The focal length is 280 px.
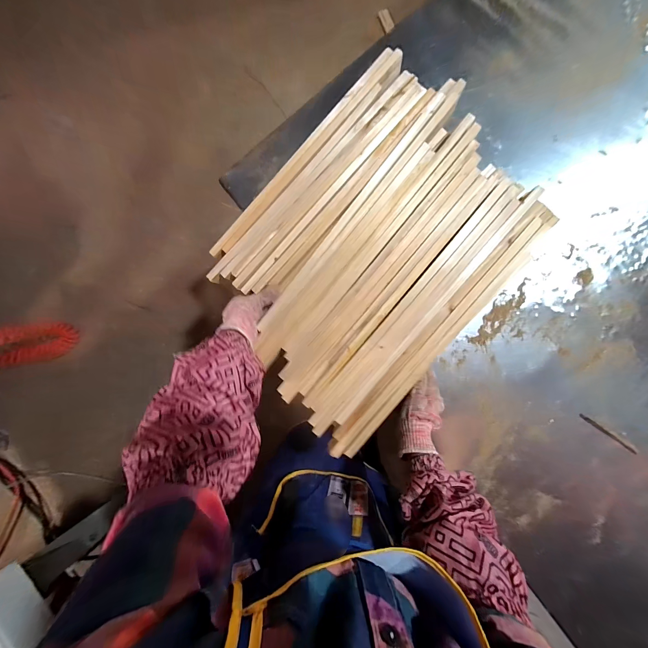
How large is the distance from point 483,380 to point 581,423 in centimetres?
17.6

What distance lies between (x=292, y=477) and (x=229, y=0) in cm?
179.1

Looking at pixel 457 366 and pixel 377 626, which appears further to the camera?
pixel 457 366

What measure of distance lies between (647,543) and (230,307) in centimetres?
81.2

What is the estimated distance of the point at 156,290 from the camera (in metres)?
1.352

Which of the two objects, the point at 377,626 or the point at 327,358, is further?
the point at 327,358

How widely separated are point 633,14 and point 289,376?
885mm

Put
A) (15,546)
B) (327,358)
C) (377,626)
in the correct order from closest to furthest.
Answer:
(377,626) → (327,358) → (15,546)

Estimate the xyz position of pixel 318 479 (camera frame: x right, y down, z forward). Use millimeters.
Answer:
(-12, 305, 545)

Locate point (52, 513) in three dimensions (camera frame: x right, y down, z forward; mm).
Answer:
(-1248, 870, 1280)

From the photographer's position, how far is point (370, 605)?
20.8cm

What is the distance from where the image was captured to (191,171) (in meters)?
1.308

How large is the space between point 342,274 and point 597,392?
19.64 inches

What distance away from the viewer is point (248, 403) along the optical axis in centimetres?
39.7

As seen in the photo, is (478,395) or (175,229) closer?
(478,395)

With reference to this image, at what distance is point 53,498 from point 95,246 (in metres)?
1.180

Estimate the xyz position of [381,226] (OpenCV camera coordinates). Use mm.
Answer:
(97, -165, 468)

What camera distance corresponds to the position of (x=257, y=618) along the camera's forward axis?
0.184 metres

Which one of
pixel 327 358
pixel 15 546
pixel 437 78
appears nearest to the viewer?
pixel 327 358

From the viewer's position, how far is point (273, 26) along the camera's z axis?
3.862 feet

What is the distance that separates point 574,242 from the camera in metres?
0.502

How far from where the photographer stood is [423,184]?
0.464 meters

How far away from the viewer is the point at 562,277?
1.639ft
